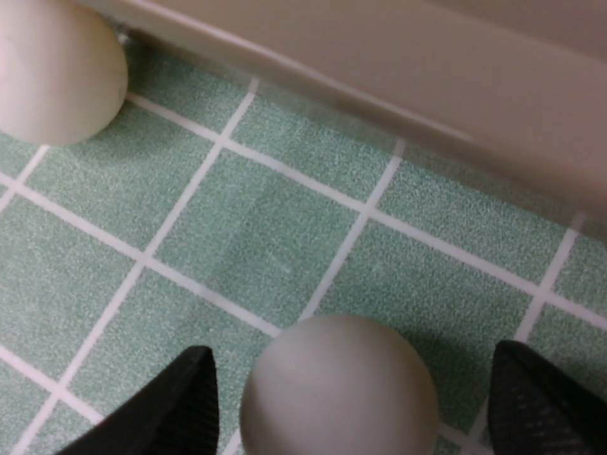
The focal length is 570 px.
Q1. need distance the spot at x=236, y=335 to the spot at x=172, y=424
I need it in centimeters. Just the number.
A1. 5.5

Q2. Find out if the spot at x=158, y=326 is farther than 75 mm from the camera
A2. Yep

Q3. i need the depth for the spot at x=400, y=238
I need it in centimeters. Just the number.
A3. 14.8

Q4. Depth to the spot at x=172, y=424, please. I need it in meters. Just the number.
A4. 0.094

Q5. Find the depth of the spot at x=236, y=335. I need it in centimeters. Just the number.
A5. 14.8

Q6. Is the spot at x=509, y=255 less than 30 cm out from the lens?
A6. Yep

